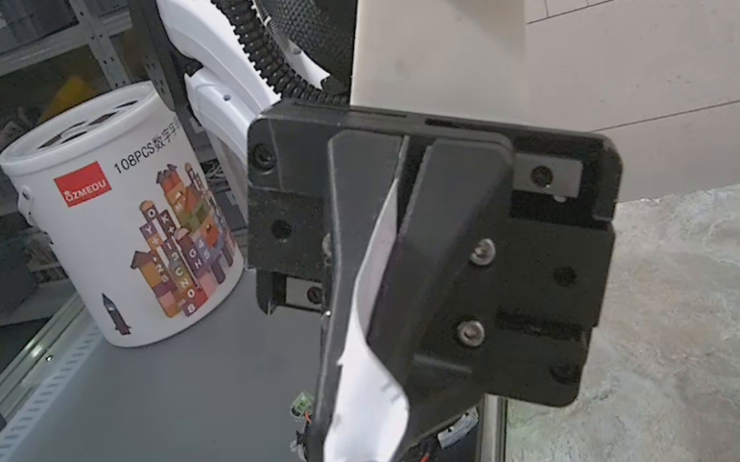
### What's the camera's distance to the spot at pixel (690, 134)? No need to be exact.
65 cm

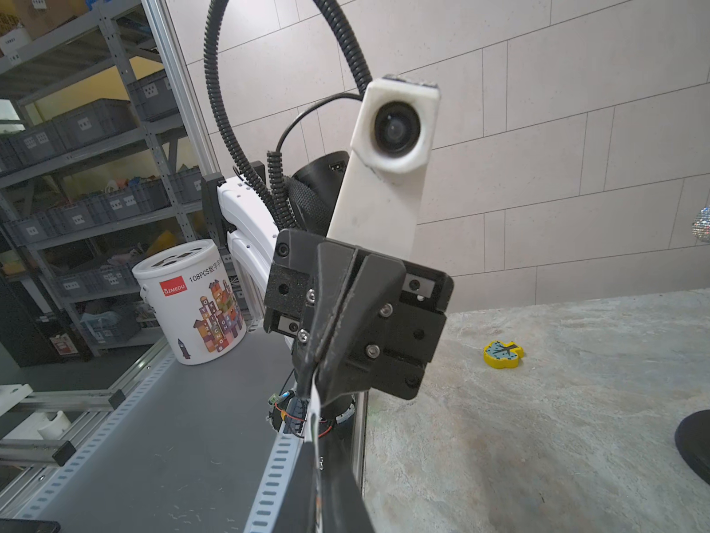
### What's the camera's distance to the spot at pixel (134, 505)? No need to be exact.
37 cm

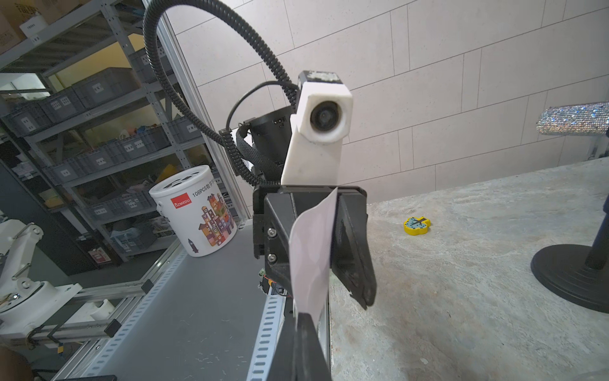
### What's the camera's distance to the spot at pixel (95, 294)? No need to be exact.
67 cm

